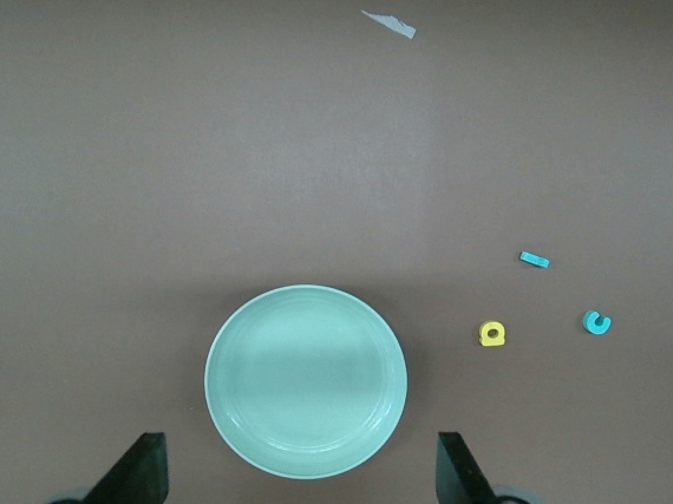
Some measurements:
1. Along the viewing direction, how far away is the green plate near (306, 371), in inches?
18.3
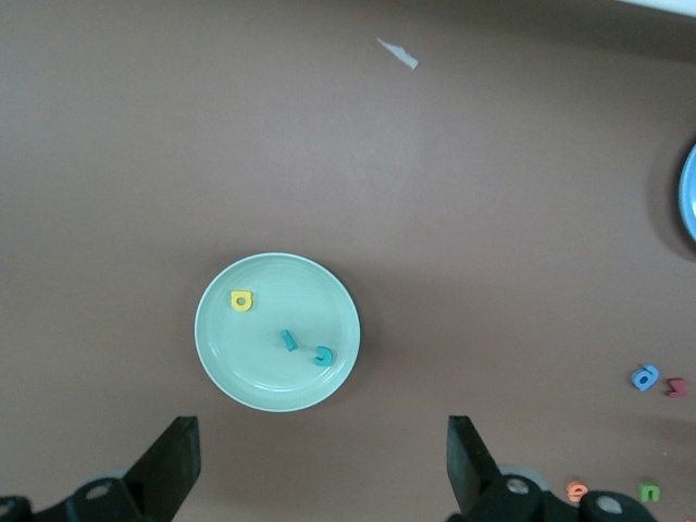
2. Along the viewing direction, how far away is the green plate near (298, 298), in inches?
20.3
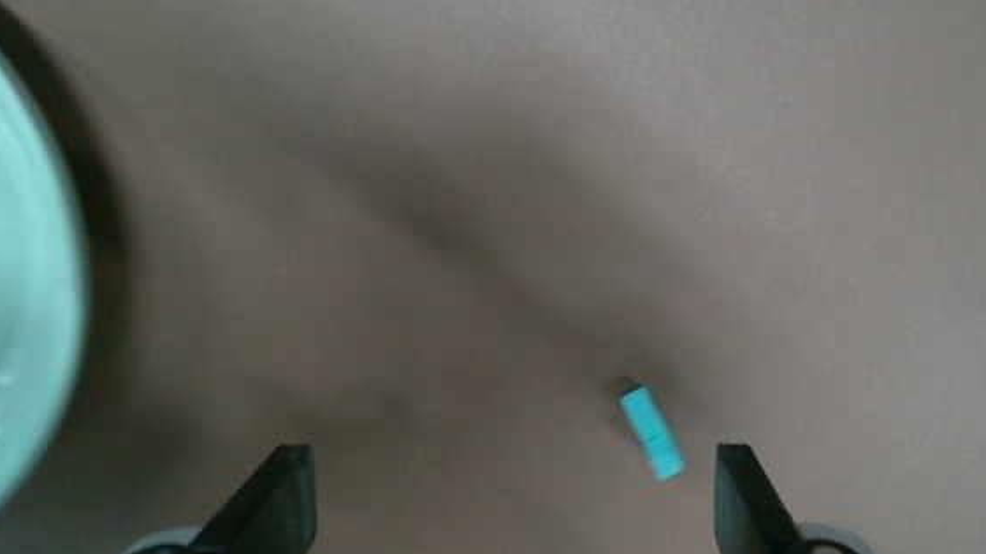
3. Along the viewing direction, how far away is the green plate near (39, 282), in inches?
7.2
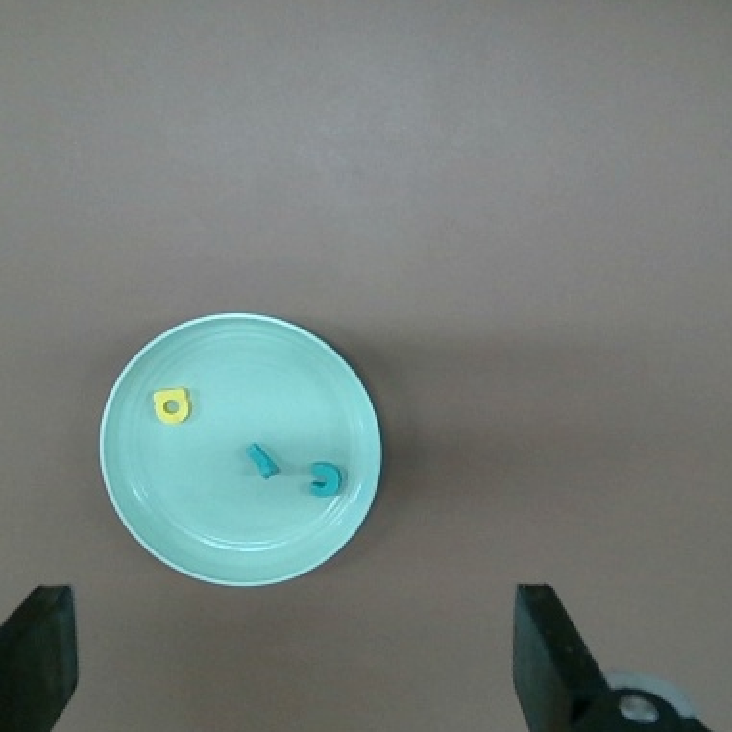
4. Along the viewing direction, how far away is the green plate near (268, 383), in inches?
21.0
